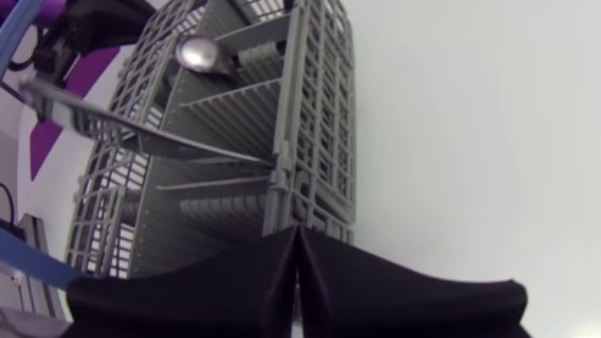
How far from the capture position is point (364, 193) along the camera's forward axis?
0.752 feet

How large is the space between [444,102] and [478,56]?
0.055 metres

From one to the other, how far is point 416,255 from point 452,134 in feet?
0.294

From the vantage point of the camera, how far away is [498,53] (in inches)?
8.75

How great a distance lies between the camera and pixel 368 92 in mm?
262

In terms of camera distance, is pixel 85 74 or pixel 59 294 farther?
pixel 85 74

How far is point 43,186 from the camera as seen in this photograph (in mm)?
488

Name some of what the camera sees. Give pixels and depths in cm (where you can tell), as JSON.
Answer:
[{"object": "basket", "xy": [214, 171]}, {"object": "spoon", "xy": [200, 53], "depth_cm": 20.2}]

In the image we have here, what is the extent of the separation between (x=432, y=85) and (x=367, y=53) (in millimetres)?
72

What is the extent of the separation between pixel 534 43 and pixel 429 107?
0.117 m

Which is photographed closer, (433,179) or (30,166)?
(433,179)

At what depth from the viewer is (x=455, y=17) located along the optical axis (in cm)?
25.4

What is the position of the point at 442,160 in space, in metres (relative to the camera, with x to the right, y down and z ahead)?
(0.099, -0.005, 0.213)

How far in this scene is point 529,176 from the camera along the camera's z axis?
0.589 feet

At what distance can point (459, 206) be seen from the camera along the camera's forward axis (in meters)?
0.196

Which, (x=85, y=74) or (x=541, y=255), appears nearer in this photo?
(x=541, y=255)

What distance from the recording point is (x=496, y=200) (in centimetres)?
18.5

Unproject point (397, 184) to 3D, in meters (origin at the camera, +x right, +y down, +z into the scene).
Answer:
(0.067, 0.012, 0.221)
